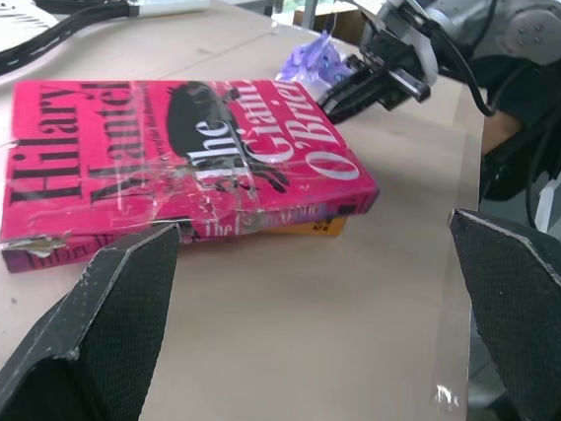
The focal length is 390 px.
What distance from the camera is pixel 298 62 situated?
44.2 cm

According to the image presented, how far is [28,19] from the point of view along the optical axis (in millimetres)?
458

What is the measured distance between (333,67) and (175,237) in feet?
1.31

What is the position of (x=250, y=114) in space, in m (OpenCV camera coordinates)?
(-0.023, -0.074, 0.301)

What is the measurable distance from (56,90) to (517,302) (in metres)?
0.31

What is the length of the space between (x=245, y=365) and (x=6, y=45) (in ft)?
1.36

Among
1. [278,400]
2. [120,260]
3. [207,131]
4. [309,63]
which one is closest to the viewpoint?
[120,260]

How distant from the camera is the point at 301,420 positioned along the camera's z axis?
7.22 inches

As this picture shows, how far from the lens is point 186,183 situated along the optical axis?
23.3cm

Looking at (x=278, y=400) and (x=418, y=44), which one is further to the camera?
(x=418, y=44)

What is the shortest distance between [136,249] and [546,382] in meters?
0.08

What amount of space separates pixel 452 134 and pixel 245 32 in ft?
1.21

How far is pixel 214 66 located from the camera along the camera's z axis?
494mm

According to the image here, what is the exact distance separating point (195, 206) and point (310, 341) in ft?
0.33

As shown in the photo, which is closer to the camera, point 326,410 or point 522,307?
point 522,307

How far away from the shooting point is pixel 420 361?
0.22 metres

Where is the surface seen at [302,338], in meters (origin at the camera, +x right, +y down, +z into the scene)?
(0.012, 0.072, 0.218)

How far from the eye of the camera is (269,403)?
187 millimetres

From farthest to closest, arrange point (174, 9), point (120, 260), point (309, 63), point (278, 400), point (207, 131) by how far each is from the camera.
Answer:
point (174, 9), point (309, 63), point (207, 131), point (278, 400), point (120, 260)

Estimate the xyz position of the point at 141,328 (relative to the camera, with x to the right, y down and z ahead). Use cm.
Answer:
(-2.7, 2.3, 7.4)

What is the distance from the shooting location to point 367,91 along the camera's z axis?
361 millimetres

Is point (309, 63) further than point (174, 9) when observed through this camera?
No

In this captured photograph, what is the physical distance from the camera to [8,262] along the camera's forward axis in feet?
0.62
